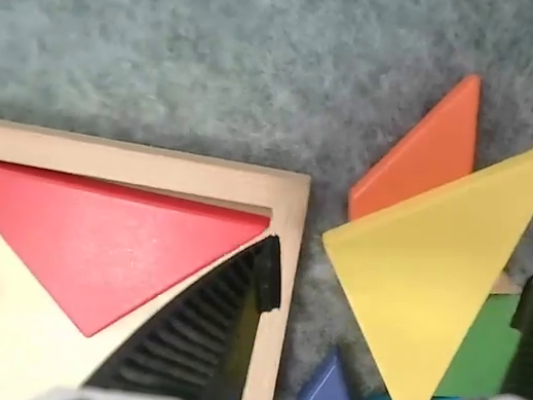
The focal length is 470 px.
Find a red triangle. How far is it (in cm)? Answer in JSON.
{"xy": [106, 246], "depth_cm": 14.1}
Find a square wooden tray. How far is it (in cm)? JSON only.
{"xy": [33, 352], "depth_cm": 16.1}
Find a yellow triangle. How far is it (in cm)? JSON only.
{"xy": [419, 262], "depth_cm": 12.2}
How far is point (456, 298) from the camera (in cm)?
12.5
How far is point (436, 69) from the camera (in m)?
0.14
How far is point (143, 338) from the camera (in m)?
0.09
